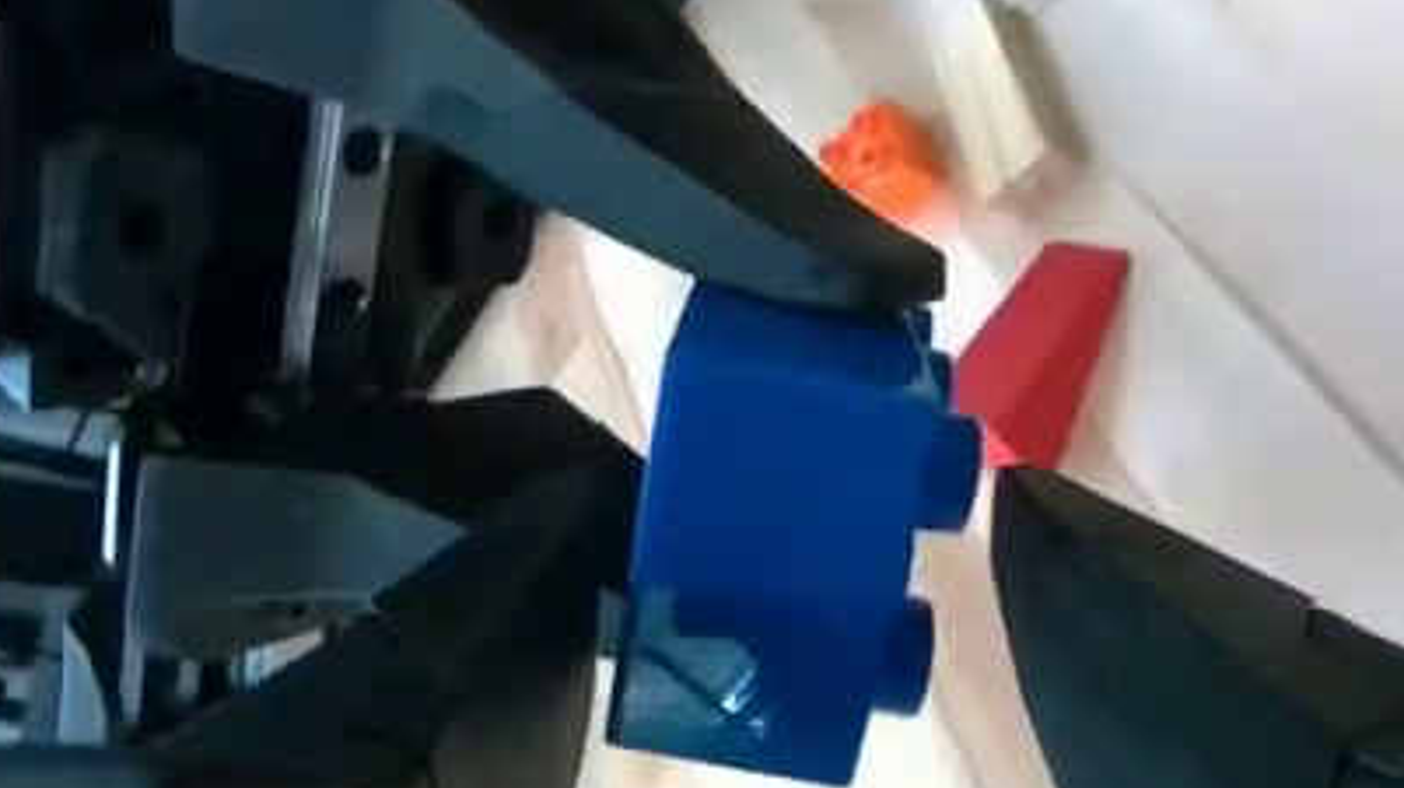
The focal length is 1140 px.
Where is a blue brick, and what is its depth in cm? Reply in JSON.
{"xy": [768, 544], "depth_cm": 9.2}
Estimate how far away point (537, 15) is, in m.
0.122
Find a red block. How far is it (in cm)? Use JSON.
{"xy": [1048, 334], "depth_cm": 28.6}
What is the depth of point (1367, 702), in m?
0.062
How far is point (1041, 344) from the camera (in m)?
0.286
